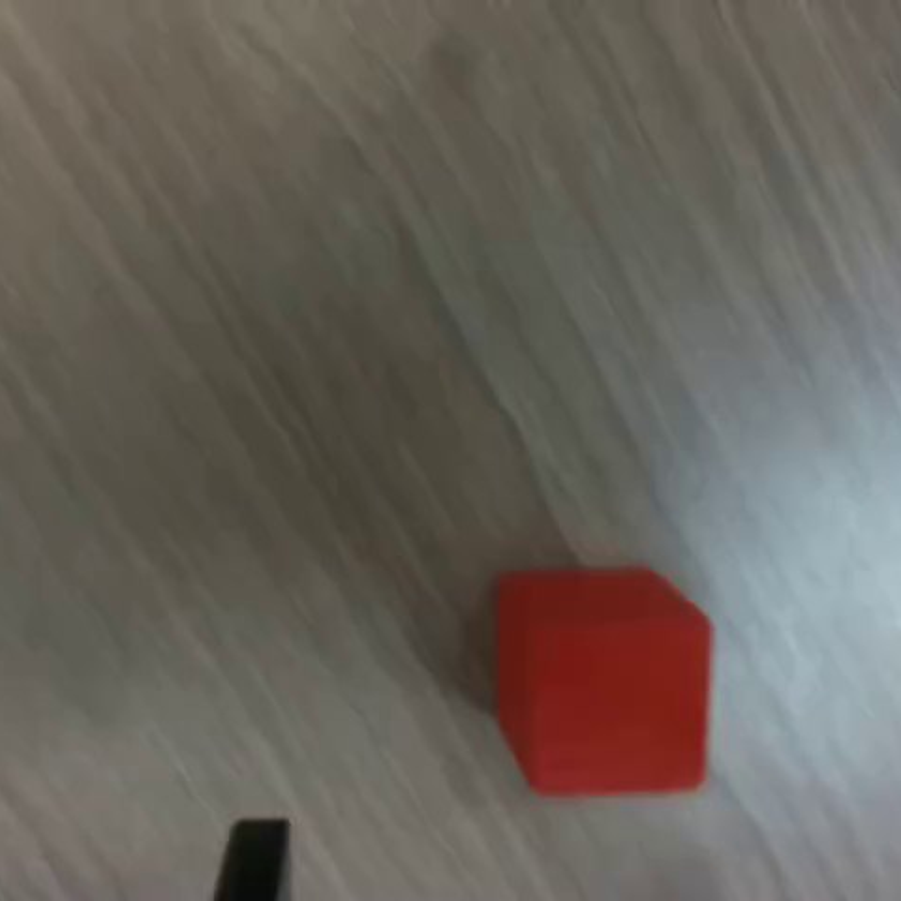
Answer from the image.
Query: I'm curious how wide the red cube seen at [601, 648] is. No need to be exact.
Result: 3 cm.
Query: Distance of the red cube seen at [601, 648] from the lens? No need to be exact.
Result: 16 cm.
